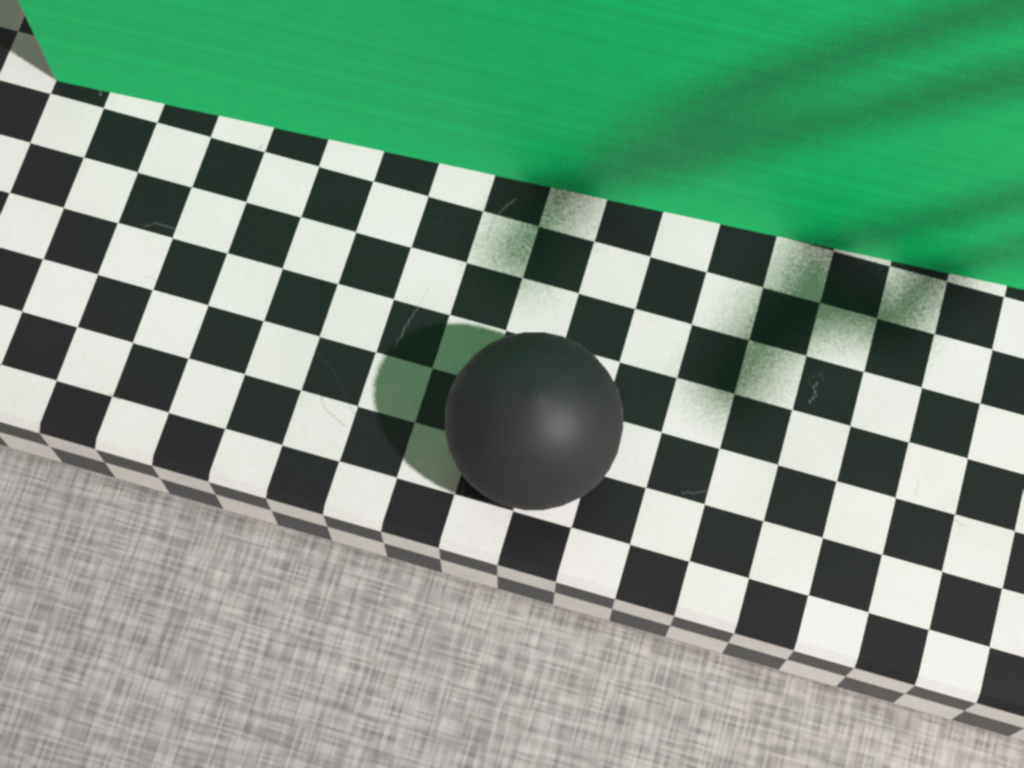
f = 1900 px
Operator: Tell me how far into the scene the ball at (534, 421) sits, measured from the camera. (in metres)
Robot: 0.409m
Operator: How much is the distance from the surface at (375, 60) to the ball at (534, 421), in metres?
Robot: 0.090m
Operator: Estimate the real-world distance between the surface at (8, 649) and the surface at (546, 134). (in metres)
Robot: 0.847m
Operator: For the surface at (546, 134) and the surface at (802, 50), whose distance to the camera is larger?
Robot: the surface at (546, 134)
